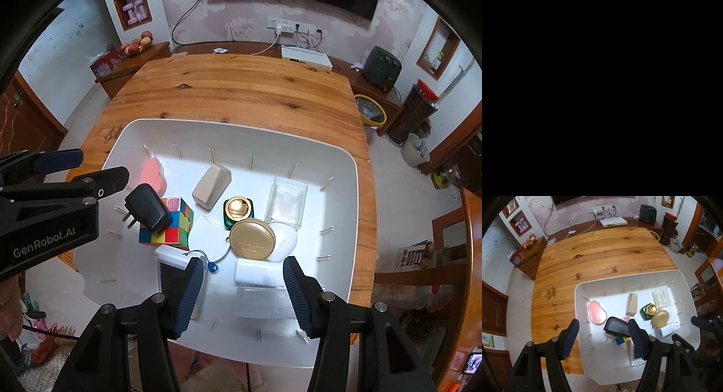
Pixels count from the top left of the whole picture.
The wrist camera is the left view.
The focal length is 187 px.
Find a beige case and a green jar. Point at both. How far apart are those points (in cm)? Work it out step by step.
Beige case: at (210, 187), depth ≈ 22.2 cm
Green jar: at (237, 211), depth ≈ 21.1 cm
Difference across the image ≈ 4.4 cm
Depth difference = 22.2 - 21.1 = 1.1 cm
Total distance = √(difference across the image² + depth difference²) = √(4.4² + 1.1²) = 4.5 cm
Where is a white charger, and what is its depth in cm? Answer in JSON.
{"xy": [258, 272], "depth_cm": 18.7}
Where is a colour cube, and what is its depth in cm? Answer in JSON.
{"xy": [174, 225], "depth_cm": 19.2}
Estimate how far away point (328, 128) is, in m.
0.302
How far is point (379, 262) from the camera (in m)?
0.825
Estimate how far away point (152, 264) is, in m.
0.229
